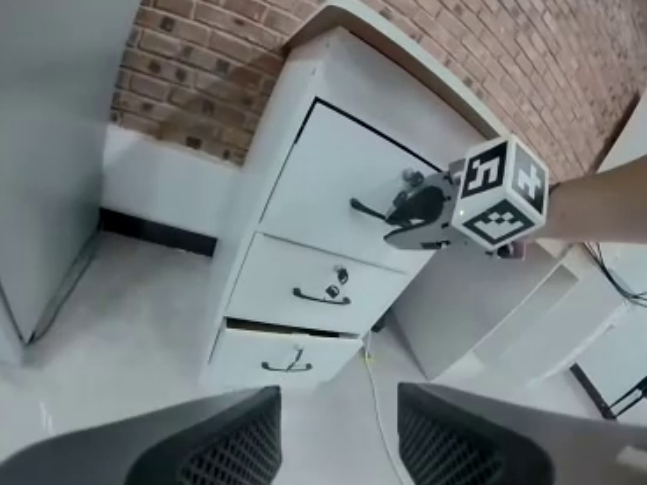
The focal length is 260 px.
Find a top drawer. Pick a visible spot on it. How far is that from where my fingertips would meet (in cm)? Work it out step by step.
Where the fingertips would meet: at (360, 380), depth ≈ 11.0 cm
Top drawer: at (338, 162), depth ≈ 32.0 cm
Ahead = object depth − fingertip depth = 32.0 − 11.0 = 21.0 cm
Right of the fingertips ≈ -1.2 cm
Down from the fingertips ≈ -17.4 cm
Distance = √(ahead² + right² + down²) = √(21.0² + (-1.2)² + (-17.4)²) = 27.3 cm
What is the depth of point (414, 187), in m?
0.369
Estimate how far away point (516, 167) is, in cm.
20.1
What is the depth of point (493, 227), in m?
0.232
